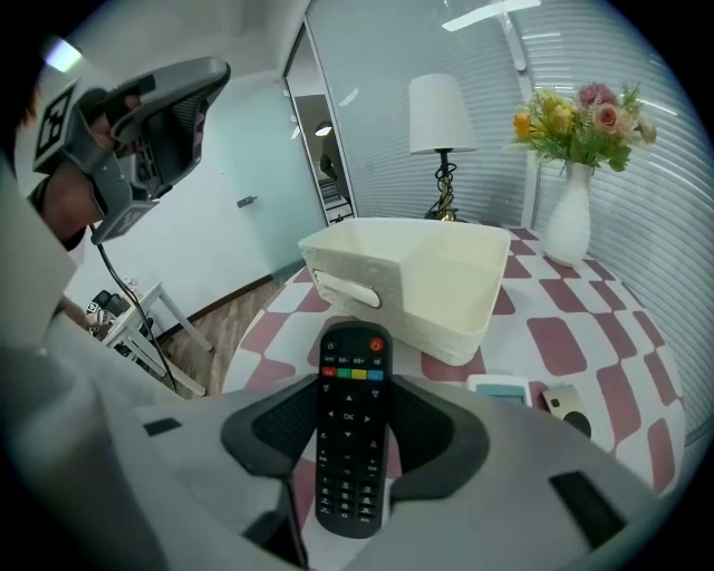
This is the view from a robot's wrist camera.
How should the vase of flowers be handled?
Gently, keeping it upright.
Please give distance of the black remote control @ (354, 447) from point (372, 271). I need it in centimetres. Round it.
14 cm
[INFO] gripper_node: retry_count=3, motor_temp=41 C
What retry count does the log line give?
The log line gives a retry count of 3.
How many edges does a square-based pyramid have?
Eight edges.
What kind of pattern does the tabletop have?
A checked pattern.
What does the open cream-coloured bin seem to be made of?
It seems to be made of plastic.
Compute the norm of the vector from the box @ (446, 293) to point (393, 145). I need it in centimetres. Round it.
85 cm
